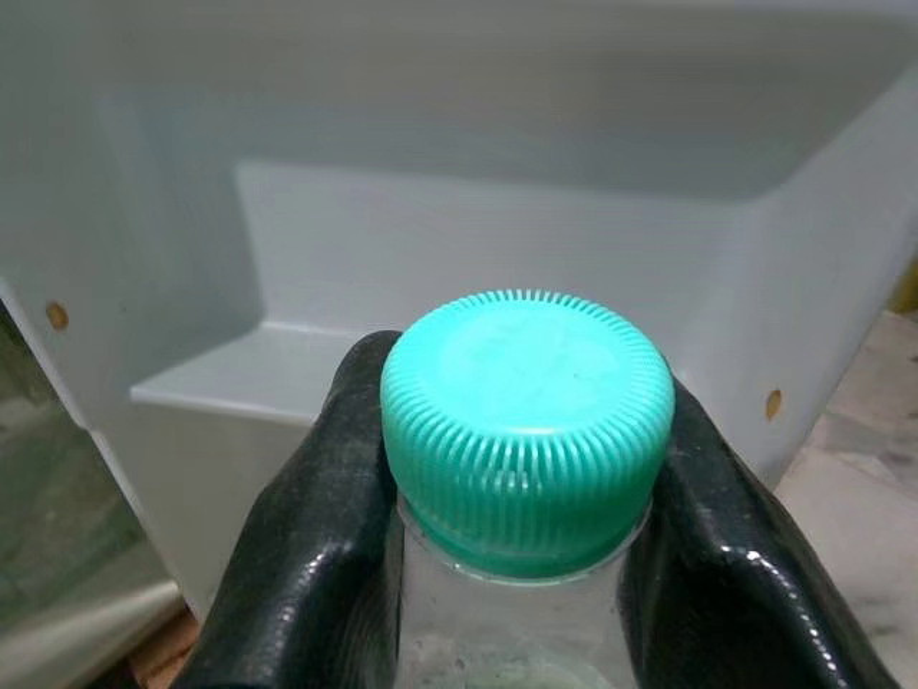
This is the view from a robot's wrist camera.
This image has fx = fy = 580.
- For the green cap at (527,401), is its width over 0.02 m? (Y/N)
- Y
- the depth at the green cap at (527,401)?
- 2.4 in
